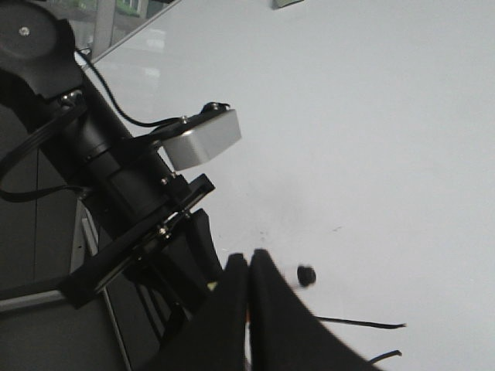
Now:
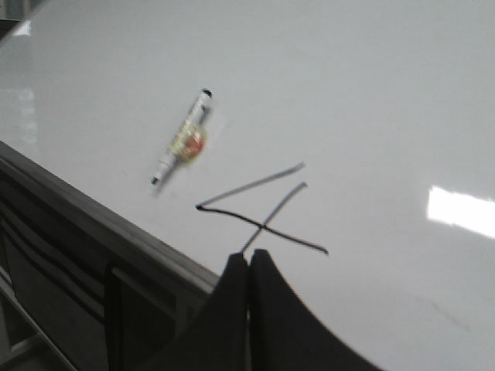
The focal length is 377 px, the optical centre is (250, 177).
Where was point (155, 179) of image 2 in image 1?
hidden
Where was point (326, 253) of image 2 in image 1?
out of view
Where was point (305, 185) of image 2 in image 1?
[399, 354]
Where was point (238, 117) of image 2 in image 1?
[346, 227]
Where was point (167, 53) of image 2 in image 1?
[293, 113]
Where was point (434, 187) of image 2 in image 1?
out of view
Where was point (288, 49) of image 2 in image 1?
[425, 165]
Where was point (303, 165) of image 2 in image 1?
[404, 325]
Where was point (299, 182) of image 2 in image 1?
[393, 349]
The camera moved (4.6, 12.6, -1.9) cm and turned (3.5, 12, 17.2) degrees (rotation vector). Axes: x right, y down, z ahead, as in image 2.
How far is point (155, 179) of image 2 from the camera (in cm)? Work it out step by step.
Match in image 1: hidden, so can't triangulate
Estimated depth ≈ 41.1 cm
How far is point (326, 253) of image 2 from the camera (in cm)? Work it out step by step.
Match in image 1: out of view, so can't triangulate
Estimated depth ≈ 30.9 cm
